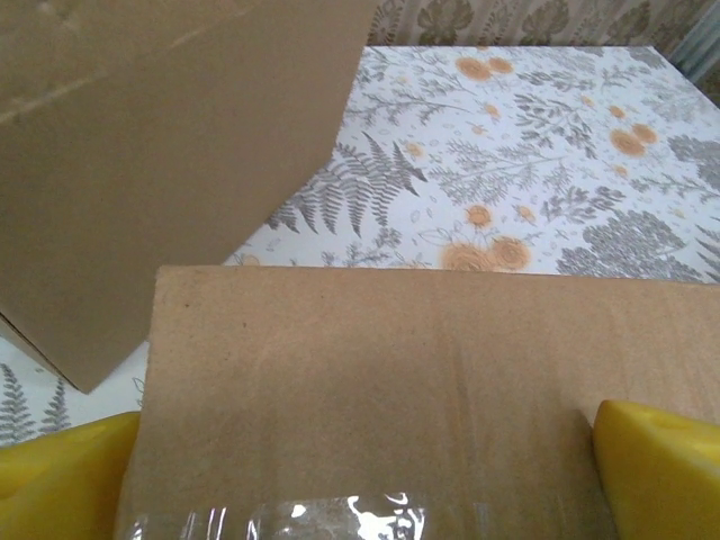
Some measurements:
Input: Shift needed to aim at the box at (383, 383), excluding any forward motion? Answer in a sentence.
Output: Move 0.2 centimetres to the right and 1.1 centimetres up.
